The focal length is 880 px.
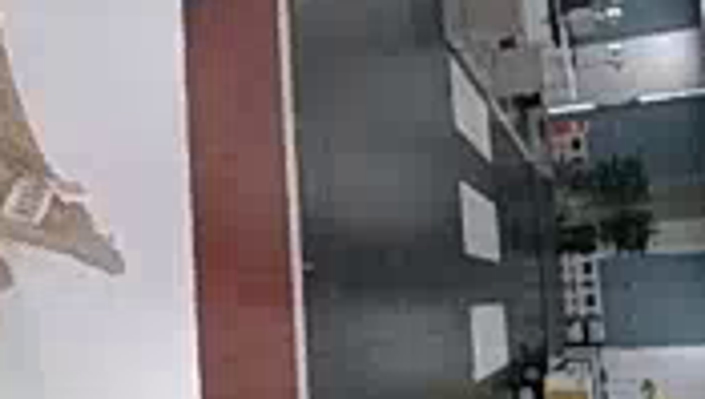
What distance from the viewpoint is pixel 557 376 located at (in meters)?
8.58

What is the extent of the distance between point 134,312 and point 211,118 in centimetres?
220.0

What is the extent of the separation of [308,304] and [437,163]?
288.5 centimetres

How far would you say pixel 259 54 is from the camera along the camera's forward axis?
3.03 m

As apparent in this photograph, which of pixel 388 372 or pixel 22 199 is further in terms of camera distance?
pixel 388 372

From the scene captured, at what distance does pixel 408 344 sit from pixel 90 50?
4.40 metres

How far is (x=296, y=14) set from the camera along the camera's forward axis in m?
3.52

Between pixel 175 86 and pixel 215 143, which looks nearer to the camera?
pixel 175 86

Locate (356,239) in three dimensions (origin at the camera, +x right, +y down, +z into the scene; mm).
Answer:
(3, 179, 3949)

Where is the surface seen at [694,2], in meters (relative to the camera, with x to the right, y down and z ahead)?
(4.642, -2.734, 13.050)

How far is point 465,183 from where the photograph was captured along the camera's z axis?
6968 millimetres

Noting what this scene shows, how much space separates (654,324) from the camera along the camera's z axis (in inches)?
560.20

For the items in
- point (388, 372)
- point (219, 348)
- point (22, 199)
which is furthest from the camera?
point (388, 372)

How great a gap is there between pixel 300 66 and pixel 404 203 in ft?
5.30

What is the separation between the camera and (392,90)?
496.5 cm

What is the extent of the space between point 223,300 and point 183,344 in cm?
211.5

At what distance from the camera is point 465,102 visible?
740.0 cm

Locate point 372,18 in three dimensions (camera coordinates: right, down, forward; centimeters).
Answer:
(8.7, -94.6, 465.6)

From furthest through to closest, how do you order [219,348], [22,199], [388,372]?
1. [388,372]
2. [219,348]
3. [22,199]

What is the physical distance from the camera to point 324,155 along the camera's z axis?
3.63 metres

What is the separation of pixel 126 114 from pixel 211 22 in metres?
2.29

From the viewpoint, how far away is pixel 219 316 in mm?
2509
